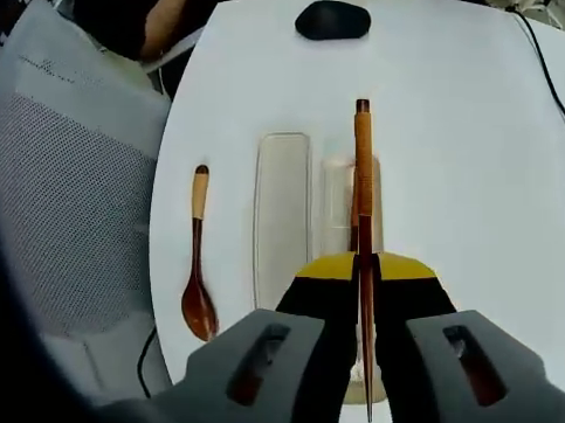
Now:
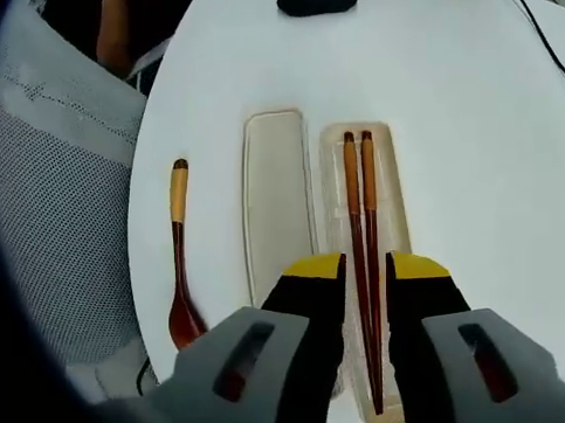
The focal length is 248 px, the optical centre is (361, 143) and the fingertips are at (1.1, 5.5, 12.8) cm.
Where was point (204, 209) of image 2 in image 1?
[220, 211]
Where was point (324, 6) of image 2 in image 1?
[338, 32]
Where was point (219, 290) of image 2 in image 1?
[227, 279]
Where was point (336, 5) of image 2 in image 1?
[349, 31]
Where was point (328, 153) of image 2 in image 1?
[327, 177]
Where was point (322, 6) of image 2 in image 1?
[336, 32]
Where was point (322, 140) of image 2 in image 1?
[323, 166]
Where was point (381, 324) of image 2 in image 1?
[371, 325]
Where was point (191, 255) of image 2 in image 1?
[206, 247]
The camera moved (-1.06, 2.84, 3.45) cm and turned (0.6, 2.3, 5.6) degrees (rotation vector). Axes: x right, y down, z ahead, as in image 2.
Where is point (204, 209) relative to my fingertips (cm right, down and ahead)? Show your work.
Match in image 1: (220, 211)
Lens distortion: too large to triangulate
Depth ≈ 16.4 cm
Right of the camera ≈ -12.6 cm
Down from the camera ≈ 5.3 cm
Offset = (right, down, depth) - fingertips = (-12.6, 5.3, 16.4) - (1.1, 5.5, 12.8) = (-13.7, -0.2, 3.6) cm
Between the fingers? no
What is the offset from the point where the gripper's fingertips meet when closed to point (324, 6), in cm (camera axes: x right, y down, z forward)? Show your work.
Match in image 1: (338, 32)
Lens distortion: too large to triangulate
Depth ≈ 26.1 cm
Right of the camera ≈ -4.4 cm
Down from the camera ≈ -16.4 cm
Offset = (right, down, depth) - fingertips = (-4.4, -16.4, 26.1) - (1.1, 5.5, 12.8) = (-5.5, -21.9, 13.3) cm
Between the fingers? no
